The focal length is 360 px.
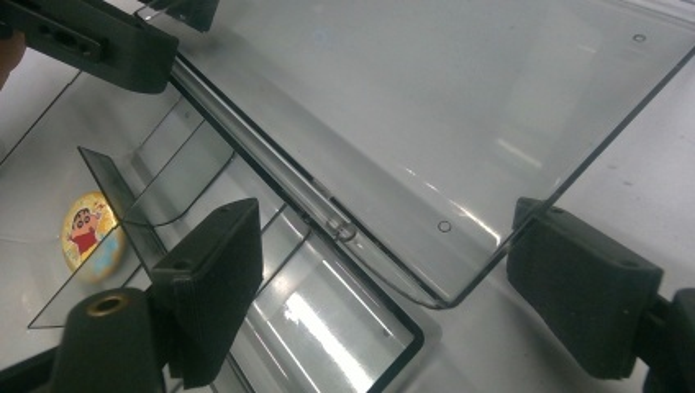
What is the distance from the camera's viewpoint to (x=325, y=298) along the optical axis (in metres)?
0.13

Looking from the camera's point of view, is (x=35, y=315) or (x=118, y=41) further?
(x=35, y=315)

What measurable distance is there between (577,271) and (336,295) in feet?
0.26

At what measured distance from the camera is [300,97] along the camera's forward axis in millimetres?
165

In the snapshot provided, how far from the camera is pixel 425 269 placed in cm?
12.0

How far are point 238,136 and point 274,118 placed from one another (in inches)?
2.38

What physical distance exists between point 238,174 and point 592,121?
0.14 m

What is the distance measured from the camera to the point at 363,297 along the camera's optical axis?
0.12m

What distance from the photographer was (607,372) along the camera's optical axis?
65mm

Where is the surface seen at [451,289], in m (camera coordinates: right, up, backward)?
(0.034, -0.030, -0.115)

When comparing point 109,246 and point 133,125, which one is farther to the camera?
point 133,125

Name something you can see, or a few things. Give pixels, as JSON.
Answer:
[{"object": "clear dividers", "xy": [123, 203]}]

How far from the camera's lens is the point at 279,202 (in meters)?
0.15

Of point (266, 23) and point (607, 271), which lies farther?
point (266, 23)

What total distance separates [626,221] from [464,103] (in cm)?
6.4

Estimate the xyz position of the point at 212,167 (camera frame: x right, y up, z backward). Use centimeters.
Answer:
(-6.5, 1.4, -17.0)

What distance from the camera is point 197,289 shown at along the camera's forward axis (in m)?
0.06

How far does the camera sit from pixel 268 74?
7.00 inches
